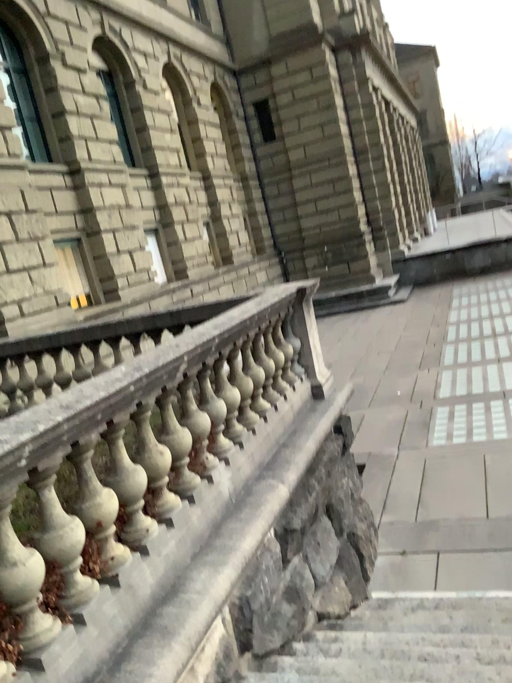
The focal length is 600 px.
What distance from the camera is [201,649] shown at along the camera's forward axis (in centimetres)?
276

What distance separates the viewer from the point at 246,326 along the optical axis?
14.3 feet

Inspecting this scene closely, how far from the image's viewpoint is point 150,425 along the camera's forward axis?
3179mm

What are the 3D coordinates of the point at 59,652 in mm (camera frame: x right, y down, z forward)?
(-748, 1183, 2298)

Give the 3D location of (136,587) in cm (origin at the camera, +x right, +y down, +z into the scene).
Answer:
(-54, 111, 273)

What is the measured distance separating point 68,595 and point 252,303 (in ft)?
8.60

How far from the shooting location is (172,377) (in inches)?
134

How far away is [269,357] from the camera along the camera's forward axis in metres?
4.88

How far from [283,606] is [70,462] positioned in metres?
1.80

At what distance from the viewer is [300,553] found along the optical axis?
4035 mm

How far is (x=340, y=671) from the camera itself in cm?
314

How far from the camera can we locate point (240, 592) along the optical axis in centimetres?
325

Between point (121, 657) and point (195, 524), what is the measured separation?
89cm

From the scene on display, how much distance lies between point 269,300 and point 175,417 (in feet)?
5.26

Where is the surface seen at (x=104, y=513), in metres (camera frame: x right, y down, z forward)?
(-0.69, 0.78, 2.75)

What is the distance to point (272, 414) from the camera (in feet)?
15.5

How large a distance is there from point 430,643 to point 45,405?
8.58 feet

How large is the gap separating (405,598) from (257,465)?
1728 millimetres
